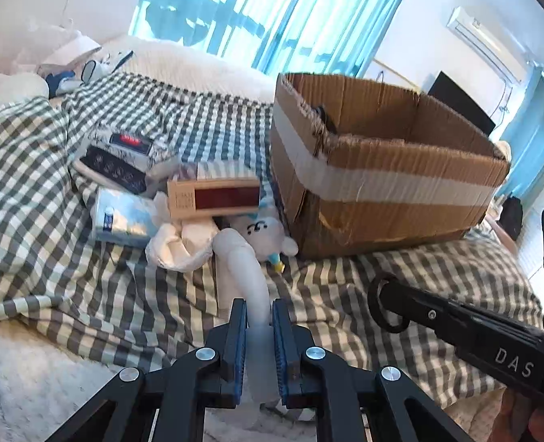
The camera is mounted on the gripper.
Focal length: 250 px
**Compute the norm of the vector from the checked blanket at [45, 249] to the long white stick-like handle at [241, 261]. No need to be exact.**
16 centimeters

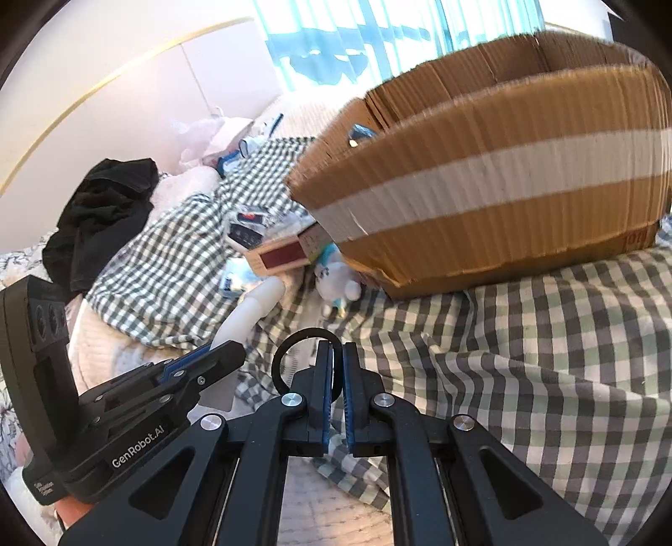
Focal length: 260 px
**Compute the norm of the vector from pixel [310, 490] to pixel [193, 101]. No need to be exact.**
105 centimeters

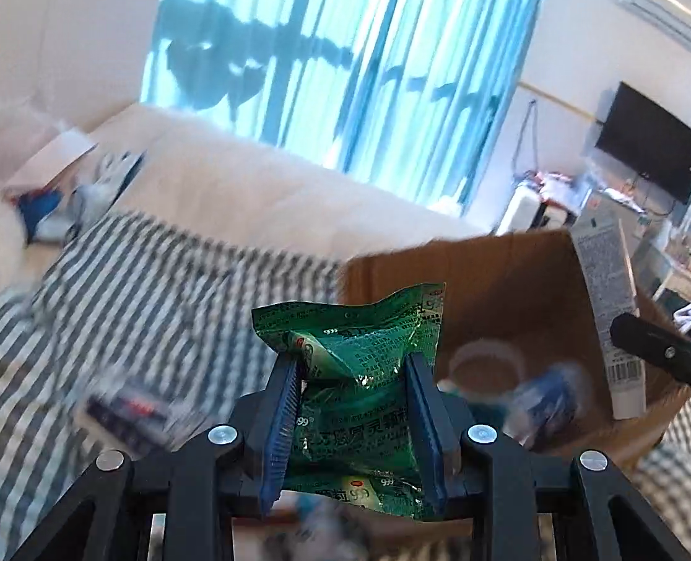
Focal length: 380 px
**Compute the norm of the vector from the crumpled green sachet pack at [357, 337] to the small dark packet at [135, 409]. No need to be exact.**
25 centimeters

